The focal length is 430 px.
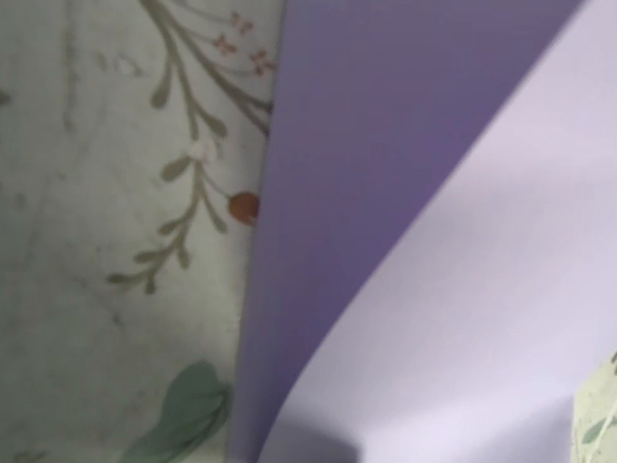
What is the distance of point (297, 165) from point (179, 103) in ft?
0.07

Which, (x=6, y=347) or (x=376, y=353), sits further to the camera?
(x=376, y=353)

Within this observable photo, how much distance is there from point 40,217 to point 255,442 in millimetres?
51

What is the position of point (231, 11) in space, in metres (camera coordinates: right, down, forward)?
(-0.011, -0.030, 0.066)

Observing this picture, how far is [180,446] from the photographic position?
76 millimetres

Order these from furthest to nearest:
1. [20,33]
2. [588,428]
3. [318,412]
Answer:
[588,428], [318,412], [20,33]

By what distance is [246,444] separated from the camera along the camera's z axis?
0.08m

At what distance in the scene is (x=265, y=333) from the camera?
7.7cm

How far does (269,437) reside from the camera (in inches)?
3.23

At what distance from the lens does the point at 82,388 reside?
0.222 feet

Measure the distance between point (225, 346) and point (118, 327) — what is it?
0.056ft

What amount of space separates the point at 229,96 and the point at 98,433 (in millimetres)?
53

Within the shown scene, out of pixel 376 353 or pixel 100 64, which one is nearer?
pixel 100 64

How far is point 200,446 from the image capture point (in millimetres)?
77

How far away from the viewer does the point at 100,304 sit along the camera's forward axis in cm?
6.6

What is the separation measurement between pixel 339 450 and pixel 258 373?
0.03m

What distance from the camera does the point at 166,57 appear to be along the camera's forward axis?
0.06 meters

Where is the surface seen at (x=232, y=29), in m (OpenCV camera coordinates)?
(-0.011, -0.028, 0.066)

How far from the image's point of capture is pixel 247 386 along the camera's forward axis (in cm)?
7.8

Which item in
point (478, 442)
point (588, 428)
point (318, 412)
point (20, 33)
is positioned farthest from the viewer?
point (588, 428)

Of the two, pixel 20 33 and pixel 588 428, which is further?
pixel 588 428

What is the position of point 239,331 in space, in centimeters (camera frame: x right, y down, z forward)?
(-1.2, 1.7, 7.6)

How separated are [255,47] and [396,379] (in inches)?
2.67
